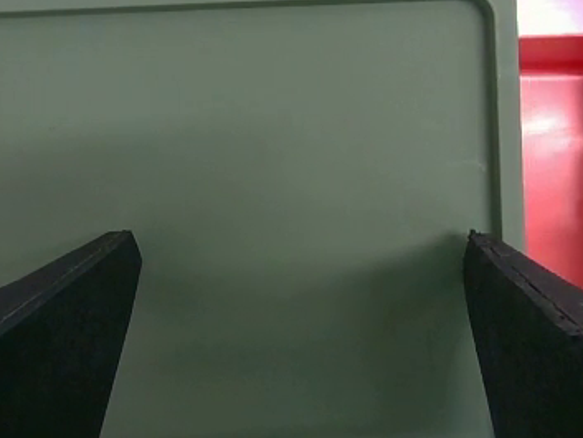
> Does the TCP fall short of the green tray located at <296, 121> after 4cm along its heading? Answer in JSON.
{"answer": false}
